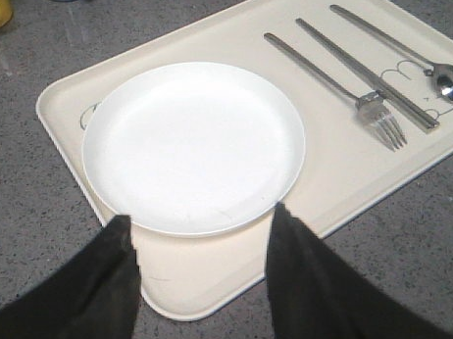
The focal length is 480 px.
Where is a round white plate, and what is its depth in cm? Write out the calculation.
Position in the image: (193, 150)
Opposite edges: (82, 148), (304, 148)
Size in the image = 304 - 82 = 222 px
Physical size ≈ 18.1 cm
Distance = focal length · physical size / size in the image = 480 · 18.1 / 222 = 39.1 cm
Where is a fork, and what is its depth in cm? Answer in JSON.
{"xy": [375, 116], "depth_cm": 41.1}
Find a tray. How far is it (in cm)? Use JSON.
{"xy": [191, 275], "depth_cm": 34.0}
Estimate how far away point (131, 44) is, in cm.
51.2
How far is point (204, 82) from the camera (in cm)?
45.5
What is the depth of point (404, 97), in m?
0.440
